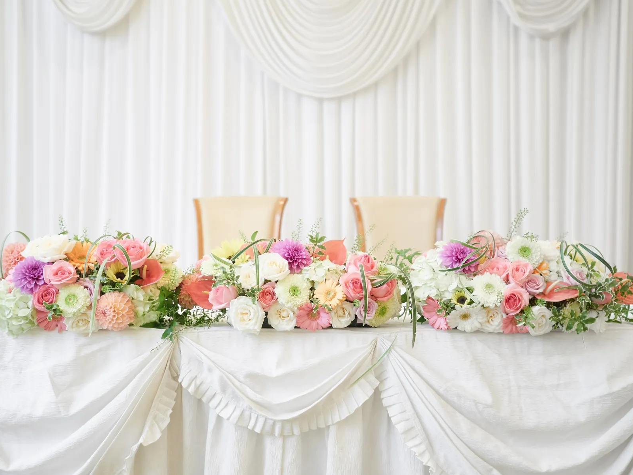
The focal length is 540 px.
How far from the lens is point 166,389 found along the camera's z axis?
1.23m

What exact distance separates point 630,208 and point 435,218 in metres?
1.62

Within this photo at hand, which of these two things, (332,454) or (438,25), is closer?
(332,454)

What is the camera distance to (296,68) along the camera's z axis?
11.1 ft

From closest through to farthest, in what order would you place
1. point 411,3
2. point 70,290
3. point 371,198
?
1. point 70,290
2. point 371,198
3. point 411,3

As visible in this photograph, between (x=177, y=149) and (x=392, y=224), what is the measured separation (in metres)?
1.63

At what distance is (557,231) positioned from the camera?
138 inches

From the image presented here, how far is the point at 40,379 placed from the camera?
1205 millimetres

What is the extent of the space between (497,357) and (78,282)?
97cm

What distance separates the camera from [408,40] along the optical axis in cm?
341

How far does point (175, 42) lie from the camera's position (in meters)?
3.53

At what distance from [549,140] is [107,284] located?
10.3 feet

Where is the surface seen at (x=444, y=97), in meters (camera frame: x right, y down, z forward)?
(0.82, -0.90, 3.49)

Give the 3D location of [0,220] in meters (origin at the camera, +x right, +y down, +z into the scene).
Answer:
(-2.14, -0.11, 3.61)

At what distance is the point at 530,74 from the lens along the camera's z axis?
3.48 m

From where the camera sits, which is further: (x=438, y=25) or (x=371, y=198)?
(x=438, y=25)

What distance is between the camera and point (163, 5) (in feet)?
11.5

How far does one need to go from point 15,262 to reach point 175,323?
39 centimetres

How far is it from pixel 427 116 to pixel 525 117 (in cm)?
62

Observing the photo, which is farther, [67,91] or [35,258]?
[67,91]

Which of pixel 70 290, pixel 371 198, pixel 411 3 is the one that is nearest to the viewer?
pixel 70 290

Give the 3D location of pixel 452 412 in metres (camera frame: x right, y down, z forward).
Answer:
(0.30, 0.39, 1.19)

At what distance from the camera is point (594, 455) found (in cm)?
119
